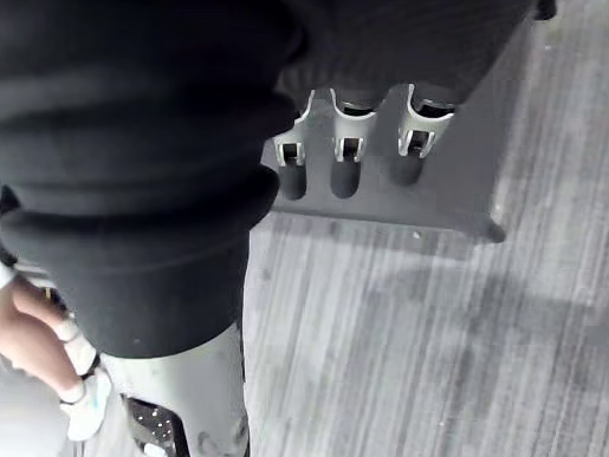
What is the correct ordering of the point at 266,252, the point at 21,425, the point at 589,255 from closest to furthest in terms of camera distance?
the point at 589,255 → the point at 266,252 → the point at 21,425

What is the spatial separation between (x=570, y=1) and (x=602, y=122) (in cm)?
22.2

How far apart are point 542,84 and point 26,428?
1895 millimetres

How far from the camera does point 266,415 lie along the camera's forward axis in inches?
31.99

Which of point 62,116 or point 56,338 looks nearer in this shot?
point 62,116

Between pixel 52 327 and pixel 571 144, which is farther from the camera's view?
pixel 52 327

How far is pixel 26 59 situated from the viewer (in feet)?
0.383

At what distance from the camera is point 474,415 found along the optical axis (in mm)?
560

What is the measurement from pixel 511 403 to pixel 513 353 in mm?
76

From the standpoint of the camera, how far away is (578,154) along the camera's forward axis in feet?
1.880

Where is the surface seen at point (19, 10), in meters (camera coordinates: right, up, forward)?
(-0.084, 0.064, 0.109)

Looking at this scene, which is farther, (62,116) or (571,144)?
(571,144)

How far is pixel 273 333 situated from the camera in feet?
2.817

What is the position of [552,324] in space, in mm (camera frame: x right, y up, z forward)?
(373, -145, 536)

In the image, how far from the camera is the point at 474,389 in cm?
57.1

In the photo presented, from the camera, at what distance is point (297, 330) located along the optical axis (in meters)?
0.817

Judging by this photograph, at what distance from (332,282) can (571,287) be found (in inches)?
16.53

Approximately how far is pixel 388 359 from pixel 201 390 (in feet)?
1.786

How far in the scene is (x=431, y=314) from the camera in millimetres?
646

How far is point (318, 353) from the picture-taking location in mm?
767

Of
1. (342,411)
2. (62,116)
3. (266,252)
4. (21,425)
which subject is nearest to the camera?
(62,116)

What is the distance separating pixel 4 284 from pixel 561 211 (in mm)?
1290

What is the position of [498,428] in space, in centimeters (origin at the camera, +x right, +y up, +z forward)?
(30.2, -31.1, 53.6)
